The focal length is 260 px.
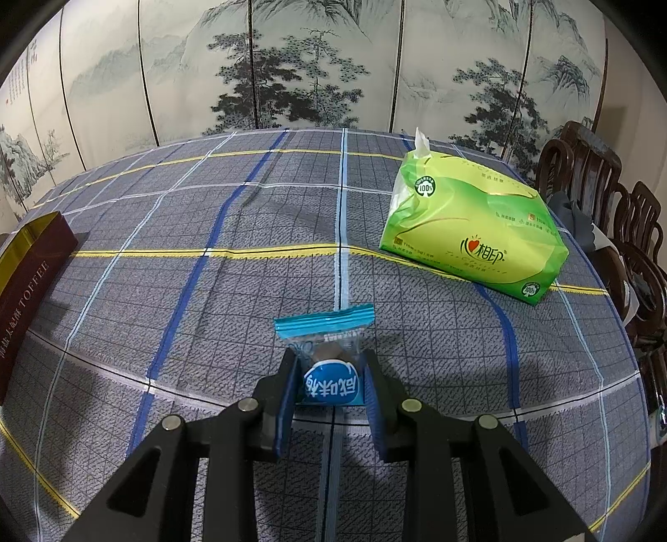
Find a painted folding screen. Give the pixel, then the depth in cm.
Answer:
(292,75), 67.0 cm

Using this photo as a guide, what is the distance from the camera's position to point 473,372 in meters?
0.119

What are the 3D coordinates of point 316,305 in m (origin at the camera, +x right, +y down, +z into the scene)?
(-0.010, 0.020, 0.148)

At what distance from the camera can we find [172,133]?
798mm

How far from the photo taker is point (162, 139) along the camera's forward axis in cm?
81.5

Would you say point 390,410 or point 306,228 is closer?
point 390,410

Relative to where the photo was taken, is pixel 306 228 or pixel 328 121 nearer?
pixel 306 228

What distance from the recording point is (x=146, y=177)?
0.982ft

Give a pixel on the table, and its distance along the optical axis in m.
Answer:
(208,292), 0.152 m

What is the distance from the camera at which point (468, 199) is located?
0.144 metres

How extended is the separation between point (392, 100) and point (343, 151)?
2.172 ft

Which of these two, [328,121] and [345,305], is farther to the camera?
[328,121]

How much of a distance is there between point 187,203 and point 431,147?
1.254 ft

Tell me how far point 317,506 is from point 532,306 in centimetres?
19.4

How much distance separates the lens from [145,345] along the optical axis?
0.122 m

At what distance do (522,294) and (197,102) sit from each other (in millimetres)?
1074

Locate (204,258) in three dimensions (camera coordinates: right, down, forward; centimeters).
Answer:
(-9.5, -1.0, 17.4)

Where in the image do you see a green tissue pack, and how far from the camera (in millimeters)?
(471, 233), 142 millimeters

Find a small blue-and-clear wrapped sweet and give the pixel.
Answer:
(327, 355)

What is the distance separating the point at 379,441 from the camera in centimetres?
6.3

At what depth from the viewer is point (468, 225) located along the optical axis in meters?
0.143
